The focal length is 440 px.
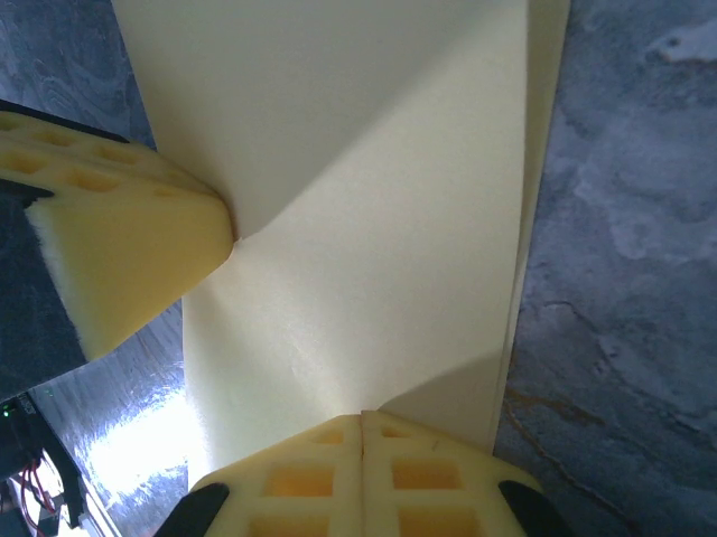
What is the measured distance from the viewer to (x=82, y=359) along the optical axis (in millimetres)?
88

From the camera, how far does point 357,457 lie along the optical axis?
0.235 feet

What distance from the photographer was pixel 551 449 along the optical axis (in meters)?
0.07

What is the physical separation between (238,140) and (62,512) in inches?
17.16

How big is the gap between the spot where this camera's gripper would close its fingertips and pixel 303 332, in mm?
26

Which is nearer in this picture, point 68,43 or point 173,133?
point 173,133

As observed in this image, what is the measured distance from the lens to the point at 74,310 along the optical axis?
0.08 meters

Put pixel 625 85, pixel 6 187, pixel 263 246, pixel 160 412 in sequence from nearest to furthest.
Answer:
1. pixel 625 85
2. pixel 6 187
3. pixel 263 246
4. pixel 160 412

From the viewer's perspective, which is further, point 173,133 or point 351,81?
point 173,133

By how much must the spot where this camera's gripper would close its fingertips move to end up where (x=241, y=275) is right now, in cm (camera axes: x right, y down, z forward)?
(-3.1, -3.4, 1.7)

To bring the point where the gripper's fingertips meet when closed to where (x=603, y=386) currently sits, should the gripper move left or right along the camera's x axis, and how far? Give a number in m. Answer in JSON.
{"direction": "right", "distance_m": 0.032}

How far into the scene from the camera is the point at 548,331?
0.206 ft

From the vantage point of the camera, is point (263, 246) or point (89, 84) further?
point (89, 84)

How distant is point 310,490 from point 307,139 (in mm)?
63

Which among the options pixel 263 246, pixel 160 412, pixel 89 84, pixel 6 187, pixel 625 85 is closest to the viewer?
pixel 625 85

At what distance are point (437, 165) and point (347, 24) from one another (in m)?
0.03

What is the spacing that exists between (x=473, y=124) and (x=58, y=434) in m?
0.41

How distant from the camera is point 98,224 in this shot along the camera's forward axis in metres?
0.08

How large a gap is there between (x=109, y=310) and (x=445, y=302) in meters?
0.07

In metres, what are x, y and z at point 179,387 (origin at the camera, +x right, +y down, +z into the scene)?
(-0.065, 0.043, 0.157)

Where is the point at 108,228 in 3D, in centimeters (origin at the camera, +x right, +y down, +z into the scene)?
(-4.7, -0.8, 8.1)

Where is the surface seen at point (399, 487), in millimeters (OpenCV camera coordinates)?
(7, 36, 72)

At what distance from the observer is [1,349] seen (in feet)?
0.27

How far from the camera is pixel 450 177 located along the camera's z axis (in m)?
0.07

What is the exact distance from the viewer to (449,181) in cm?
6.7

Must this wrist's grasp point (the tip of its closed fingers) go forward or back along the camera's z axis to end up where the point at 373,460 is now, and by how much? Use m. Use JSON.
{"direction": "back", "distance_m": 0.023}

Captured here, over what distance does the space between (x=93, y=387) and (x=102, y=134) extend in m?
0.18
